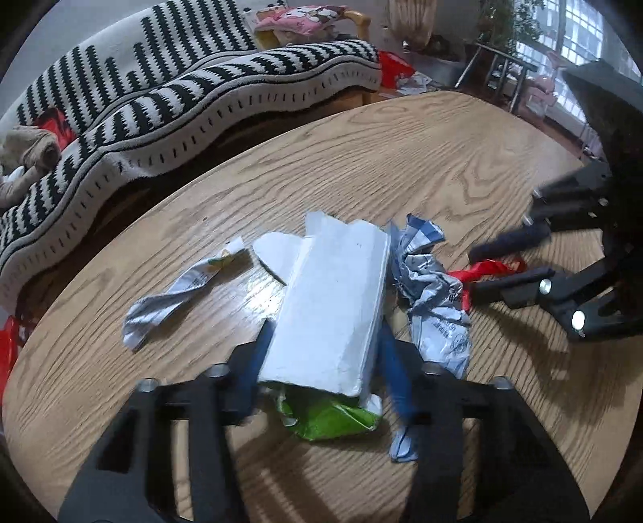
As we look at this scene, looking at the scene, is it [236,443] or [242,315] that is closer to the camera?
[236,443]

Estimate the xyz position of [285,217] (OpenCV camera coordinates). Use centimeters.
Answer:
(-2.7, -3.3, 17.9)

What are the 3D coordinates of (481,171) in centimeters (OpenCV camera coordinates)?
(17.0, -9.6, 21.2)

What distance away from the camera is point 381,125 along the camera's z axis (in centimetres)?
26.7

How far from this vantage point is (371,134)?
0.252 meters

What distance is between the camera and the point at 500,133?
28.1 cm

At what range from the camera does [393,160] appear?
21.9 cm

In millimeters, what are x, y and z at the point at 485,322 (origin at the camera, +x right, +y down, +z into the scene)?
(99, 37, 123)

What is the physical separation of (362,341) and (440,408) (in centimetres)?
4.2

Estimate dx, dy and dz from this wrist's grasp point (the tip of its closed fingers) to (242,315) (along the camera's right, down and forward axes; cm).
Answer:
(-4.6, -0.3, 0.6)

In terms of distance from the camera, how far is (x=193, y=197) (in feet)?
0.664

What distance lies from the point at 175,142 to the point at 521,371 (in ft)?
2.338

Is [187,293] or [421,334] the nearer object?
[421,334]

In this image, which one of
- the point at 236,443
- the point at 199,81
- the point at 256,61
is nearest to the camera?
the point at 236,443

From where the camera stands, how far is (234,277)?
151 millimetres

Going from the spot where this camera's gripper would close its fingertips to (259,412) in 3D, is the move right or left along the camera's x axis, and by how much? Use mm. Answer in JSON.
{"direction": "left", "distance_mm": 31}

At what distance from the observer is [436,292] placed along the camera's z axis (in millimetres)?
108

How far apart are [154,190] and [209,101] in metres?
0.265

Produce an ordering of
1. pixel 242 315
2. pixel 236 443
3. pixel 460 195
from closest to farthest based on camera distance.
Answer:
pixel 236 443 < pixel 242 315 < pixel 460 195

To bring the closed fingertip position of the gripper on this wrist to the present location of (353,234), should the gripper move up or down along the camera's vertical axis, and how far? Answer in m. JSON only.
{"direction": "up", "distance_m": 0.049}

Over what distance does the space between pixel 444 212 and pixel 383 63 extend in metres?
2.144

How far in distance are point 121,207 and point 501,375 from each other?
2.393 ft

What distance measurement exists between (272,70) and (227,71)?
0.424 feet

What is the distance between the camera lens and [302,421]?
88 mm

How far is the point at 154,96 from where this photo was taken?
46.1 centimetres

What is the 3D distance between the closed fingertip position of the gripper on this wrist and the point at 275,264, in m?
0.042

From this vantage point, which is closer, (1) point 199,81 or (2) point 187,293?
(2) point 187,293
